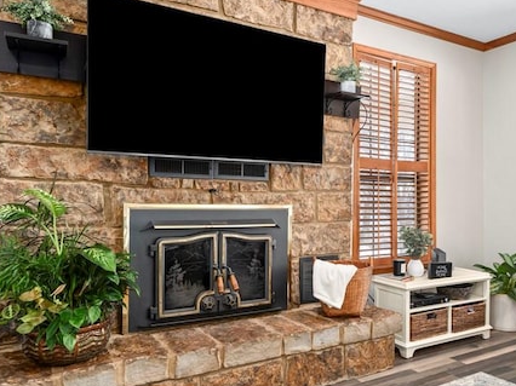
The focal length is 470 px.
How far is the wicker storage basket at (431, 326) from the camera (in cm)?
349.8
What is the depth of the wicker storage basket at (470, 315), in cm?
372.9
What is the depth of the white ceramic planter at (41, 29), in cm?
233.0
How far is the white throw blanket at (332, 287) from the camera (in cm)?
302.7
